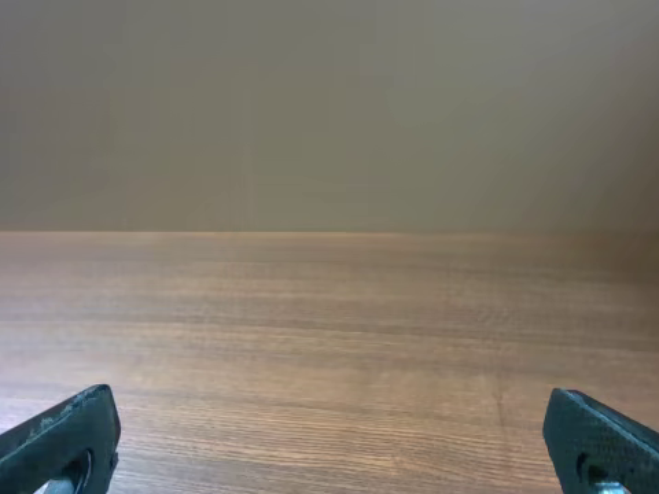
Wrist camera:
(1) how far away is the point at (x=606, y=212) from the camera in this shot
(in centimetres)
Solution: 57.0 cm
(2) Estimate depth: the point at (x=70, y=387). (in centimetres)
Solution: 38.2 cm
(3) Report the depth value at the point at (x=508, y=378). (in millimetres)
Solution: 357 mm
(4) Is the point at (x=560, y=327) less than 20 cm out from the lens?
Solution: no
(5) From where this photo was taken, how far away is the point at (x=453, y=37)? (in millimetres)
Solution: 504 mm
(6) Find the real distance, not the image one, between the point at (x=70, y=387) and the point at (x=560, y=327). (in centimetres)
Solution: 44.0 cm
